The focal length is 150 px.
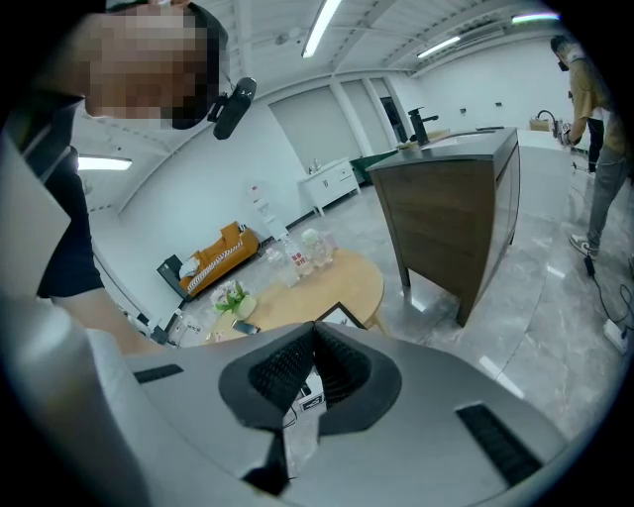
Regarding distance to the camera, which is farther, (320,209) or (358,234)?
(320,209)

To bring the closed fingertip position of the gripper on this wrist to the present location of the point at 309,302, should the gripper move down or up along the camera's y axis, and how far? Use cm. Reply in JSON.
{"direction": "down", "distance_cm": 15.1}

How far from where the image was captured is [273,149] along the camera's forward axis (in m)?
2.578

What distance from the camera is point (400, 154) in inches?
20.90

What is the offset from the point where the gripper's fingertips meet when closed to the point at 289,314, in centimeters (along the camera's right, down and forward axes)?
(-10.0, 20.0, 44.3)

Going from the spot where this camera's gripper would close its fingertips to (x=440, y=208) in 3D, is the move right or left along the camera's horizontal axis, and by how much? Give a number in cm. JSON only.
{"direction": "right", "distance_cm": 39.4}

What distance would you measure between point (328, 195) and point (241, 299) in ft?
8.345

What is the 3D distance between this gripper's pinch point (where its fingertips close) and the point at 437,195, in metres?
0.505

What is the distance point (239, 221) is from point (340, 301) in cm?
299.7

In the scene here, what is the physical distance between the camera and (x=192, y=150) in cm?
207.1

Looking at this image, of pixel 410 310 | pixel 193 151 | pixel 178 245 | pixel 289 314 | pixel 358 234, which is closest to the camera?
pixel 289 314

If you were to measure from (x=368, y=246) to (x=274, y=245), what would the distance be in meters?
1.936

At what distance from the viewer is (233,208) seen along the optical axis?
2725mm

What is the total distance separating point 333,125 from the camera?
283.8 cm

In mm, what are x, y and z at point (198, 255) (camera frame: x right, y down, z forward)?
(-2473, 137, 2641)

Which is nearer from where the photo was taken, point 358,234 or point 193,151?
point 358,234

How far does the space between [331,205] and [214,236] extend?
2590 millimetres

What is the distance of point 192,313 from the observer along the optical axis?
6.949 feet

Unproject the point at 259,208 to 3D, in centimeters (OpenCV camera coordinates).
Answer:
(-108.9, -77.1, 264.6)

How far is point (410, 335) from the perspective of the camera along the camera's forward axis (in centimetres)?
63.5

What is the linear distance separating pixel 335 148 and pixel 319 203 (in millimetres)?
1532

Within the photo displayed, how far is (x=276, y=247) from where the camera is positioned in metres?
2.676

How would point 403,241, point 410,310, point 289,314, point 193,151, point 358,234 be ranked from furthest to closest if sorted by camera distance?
point 193,151, point 358,234, point 410,310, point 403,241, point 289,314

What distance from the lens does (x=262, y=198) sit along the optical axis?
263.3 centimetres

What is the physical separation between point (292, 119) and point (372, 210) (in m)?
2.636

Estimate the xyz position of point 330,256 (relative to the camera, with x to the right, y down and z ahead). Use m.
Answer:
(0.062, 0.035, 0.692)

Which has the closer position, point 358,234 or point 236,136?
point 358,234
